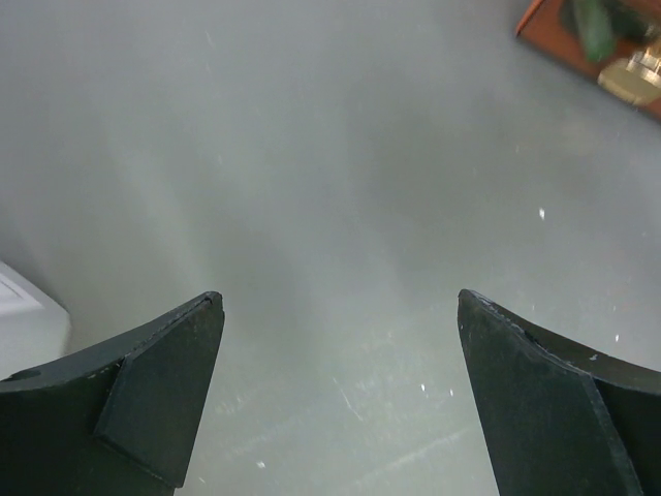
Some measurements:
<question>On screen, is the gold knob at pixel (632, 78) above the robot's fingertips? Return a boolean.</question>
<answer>True.</answer>
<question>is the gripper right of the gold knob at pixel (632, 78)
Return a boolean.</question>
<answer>False</answer>
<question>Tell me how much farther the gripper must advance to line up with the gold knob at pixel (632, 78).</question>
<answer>About 17.9 centimetres.</answer>
